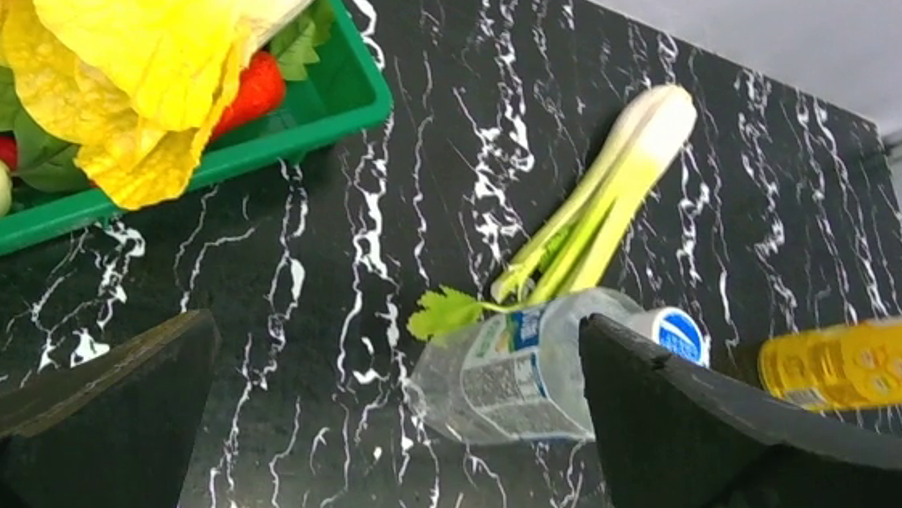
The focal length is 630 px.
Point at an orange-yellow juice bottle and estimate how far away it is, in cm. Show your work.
Location: (846, 365)
Endpoints: (834, 327), (843, 409)
Span in pixels = √((843 - 834)² + (409 - 327)²) = 82 px
Physical span ≈ 6.8 cm
Depth = focal length · physical span / span in pixels = 630 · 6.8 / 82 = 52.2 cm
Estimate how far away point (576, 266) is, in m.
0.485
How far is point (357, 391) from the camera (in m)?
0.401
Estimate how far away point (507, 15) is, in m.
0.573
